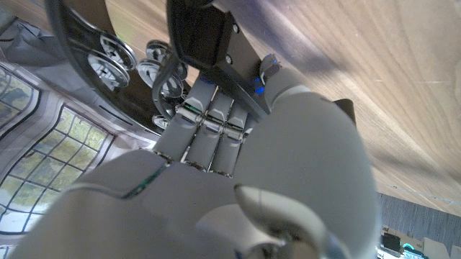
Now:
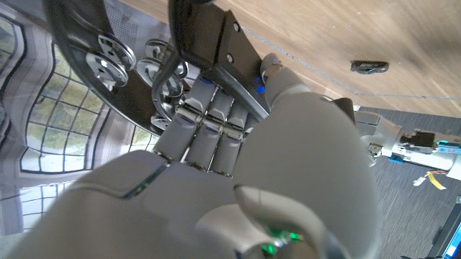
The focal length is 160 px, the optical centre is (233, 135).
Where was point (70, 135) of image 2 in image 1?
[45, 192]
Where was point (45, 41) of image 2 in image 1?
[57, 103]
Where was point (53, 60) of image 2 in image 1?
[57, 119]
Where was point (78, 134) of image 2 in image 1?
[54, 191]
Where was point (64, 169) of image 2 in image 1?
[24, 229]
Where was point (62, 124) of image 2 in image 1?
[42, 180]
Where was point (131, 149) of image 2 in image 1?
hidden
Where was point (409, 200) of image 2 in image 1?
out of view
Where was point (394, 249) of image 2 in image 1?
out of view
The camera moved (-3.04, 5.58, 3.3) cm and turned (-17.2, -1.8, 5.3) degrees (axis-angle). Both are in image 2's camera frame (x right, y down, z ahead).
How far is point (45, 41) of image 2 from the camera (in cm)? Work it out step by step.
In image 1: (57, 103)
Lens distortion: small, but non-square pixels can throw off triangulation
Depth ≈ 46.0 cm
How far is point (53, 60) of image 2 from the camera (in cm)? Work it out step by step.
In image 1: (57, 119)
Lens distortion: small, but non-square pixels can throw off triangulation
Depth ≈ 48.8 cm
